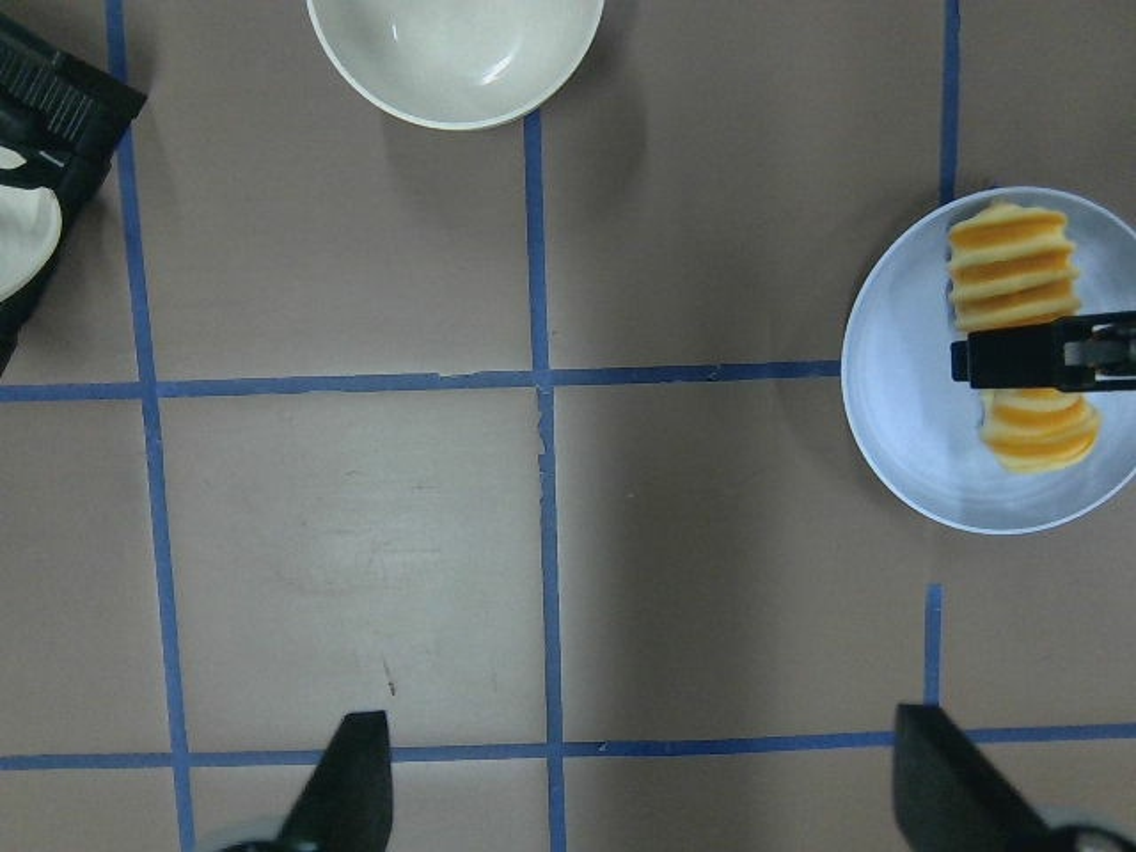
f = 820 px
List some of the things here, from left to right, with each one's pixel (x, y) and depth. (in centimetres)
1. white bowl: [31, 220], 46.1 cm
2. white bowl: [441, 64], 46.8 cm
3. white plate: [916, 426], 50.2 cm

